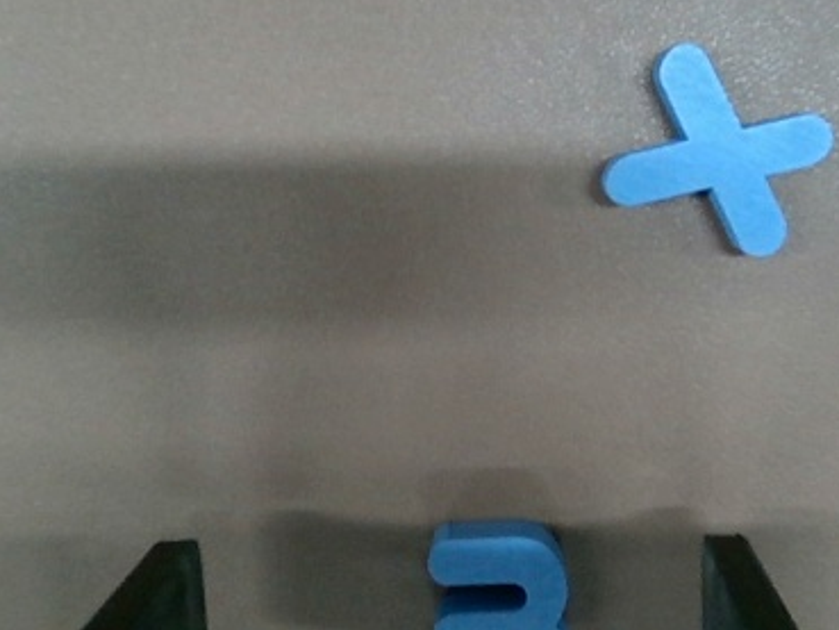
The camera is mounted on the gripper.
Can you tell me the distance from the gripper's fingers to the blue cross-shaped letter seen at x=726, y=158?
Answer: approximately 3.5 in
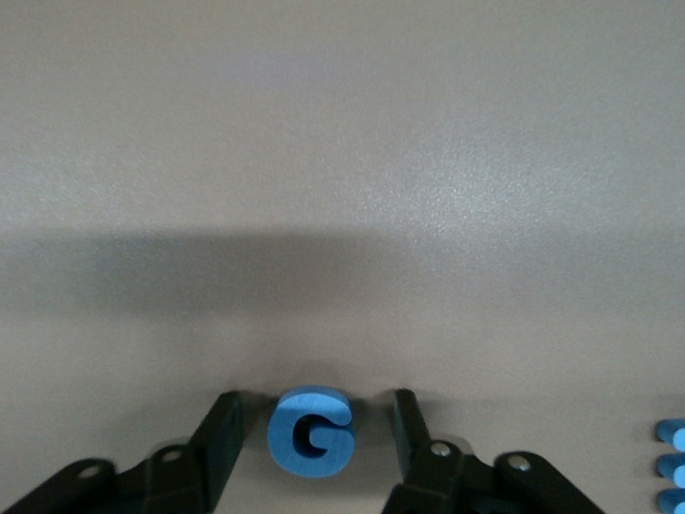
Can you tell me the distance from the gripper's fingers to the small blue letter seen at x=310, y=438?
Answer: approximately 0.7 in
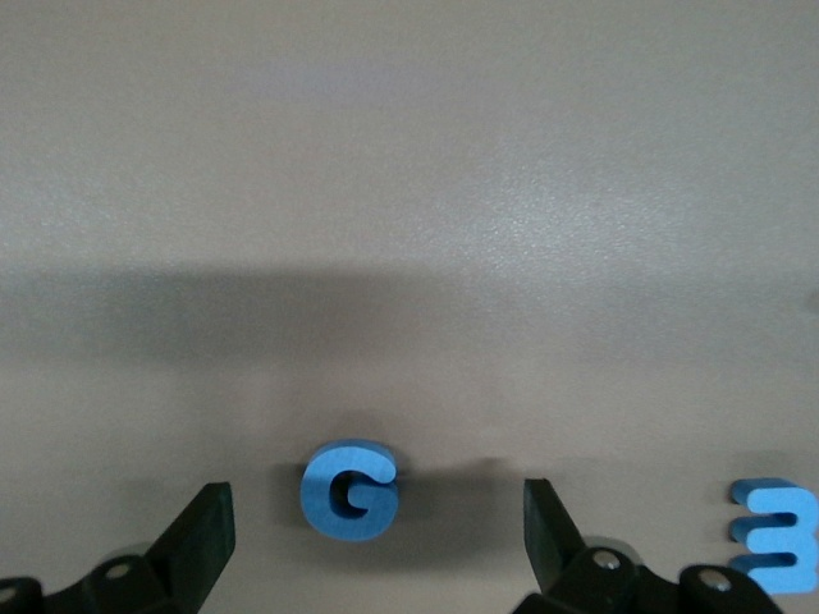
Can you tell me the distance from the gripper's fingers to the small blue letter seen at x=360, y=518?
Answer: approximately 0.4 in
